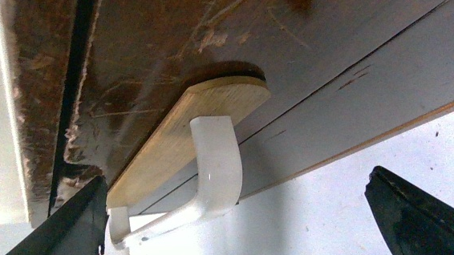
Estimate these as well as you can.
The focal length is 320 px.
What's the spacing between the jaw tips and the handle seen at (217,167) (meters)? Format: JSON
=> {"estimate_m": 0.009}
